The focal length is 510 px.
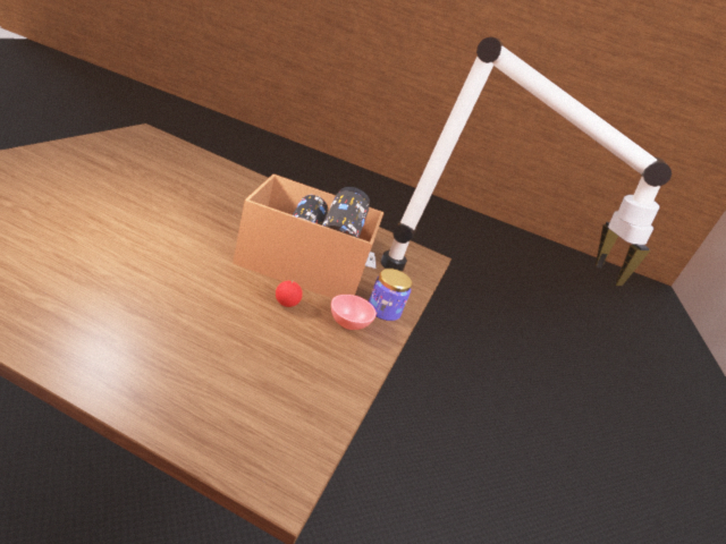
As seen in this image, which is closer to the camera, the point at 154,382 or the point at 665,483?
the point at 154,382

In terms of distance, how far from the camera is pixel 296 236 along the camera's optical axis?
1.153 metres

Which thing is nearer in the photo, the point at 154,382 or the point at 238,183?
the point at 154,382

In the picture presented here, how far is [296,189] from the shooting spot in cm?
131.0

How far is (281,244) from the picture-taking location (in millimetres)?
1169

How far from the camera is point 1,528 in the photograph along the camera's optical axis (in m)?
1.340

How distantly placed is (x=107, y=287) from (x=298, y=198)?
51.1 centimetres

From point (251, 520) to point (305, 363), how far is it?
0.329 metres

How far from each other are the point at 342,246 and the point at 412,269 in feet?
1.221

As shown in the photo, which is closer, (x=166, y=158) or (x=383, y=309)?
(x=383, y=309)

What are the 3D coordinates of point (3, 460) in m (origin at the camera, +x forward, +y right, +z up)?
(1.491, -1.052, -0.554)

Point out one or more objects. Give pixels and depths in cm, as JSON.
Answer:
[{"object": "bowl", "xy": [352, 312], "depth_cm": 117.4}, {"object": "jar", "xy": [390, 294], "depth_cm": 115.8}]

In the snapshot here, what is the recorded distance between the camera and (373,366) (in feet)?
3.433

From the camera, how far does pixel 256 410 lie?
859 mm

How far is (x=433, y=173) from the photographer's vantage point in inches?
50.28

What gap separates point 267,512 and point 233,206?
0.949m

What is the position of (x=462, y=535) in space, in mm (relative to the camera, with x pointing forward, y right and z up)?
(1727, 337, -895)

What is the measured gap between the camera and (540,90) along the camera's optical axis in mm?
1120
